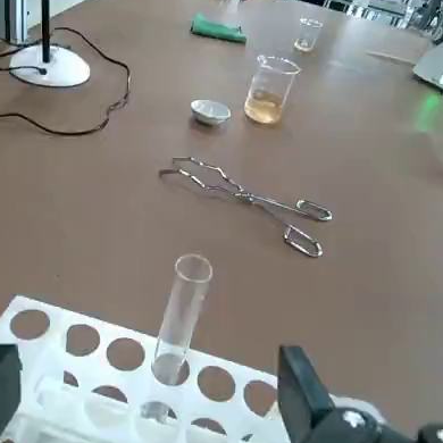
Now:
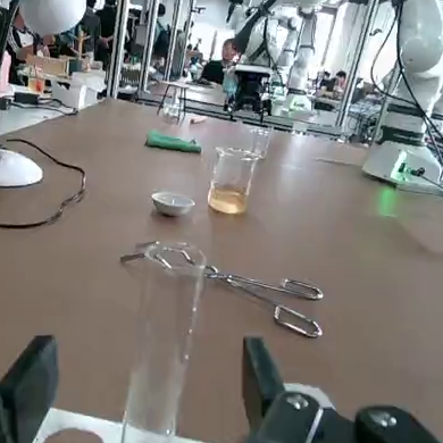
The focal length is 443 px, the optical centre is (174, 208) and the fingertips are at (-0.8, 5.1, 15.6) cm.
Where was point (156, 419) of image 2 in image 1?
[178, 338]
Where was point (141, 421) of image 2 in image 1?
[169, 340]
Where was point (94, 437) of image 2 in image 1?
[138, 345]
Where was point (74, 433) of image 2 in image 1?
[126, 341]
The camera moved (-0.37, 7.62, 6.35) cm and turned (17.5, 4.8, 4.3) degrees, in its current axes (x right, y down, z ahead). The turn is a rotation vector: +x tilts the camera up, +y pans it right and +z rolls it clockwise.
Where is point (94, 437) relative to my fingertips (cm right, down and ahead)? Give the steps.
Same point in image 1: (138, 345)
Lens distortion: small
With the camera's turn undone = (138, 345) rotated by (-17.5, -4.8, -4.3) degrees = (109, 522)
Shift in y = 522 − 437 = 85 px
Pixels from centre = 522 − 208 = 314 px
Depth = (focal length × move down − pixels from centre × move ahead) / shift = (443 × 7.62 − 314 × 6.35) / 85 = (3375.66 − 1993.9) / 85 = 1381.76 / 85 = 16.3 cm
Right of the camera = (x − centre x) × depth / focal length = (94 − 174) × 16.3 / 443 = -2.9 cm
Down from the camera = (y − centre y) × depth / focal length = (437 − 208) × 16.3 / 443 = 8.4 cm
Offset = (right, down, depth) − fingertips = (-2.9, 8.4, 16.3) − (-0.8, 5.1, 15.6) = (-2.1, 3.3, 0.7) cm
Would closing now pinch that exact spot? no
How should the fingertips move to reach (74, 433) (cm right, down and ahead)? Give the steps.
Same point in image 1: (126, 341)
Lens distortion: small
With the camera's turn undone = (126, 341) rotated by (-17.5, -4.8, -4.3) degrees = (95, 518)
Shift in y = 518 − 433 = 85 px
Pixels from centre = 518 − 208 = 310 px
Depth = (focal length × move down − pixels from centre × move ahead) / shift = (443 × 7.62 − 310 × 6.35) / 85 = (3375.66 − 1968.5) / 85 = 1407.16 / 85 = 16.6 cm
Right of the camera = (x − centre x) × depth / focal length = (74 − 174) × 16.6 / 443 = -3.7 cm
Down from the camera = (y − centre y) × depth / focal length = (433 − 208) × 16.6 / 443 = 8.4 cm
Offset = (right, down, depth) − fingertips = (-3.7, 8.4, 16.6) − (-0.8, 5.1, 15.6) = (-2.9, 3.3, 1.0) cm
Would closing now pinch that exact spot? no
